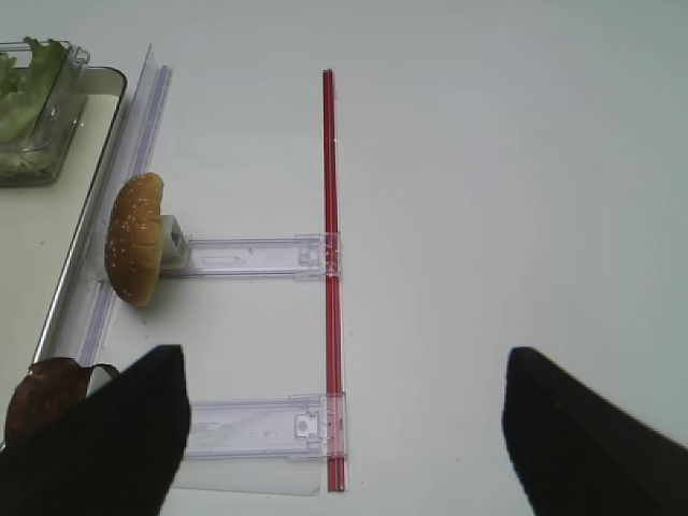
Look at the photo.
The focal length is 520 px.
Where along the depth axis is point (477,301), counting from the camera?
38.7 cm
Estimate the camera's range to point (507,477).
31.6 cm
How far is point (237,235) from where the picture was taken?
41.6 cm
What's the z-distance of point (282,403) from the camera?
33.9 cm
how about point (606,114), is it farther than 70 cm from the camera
no
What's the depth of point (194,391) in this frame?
34.2 cm
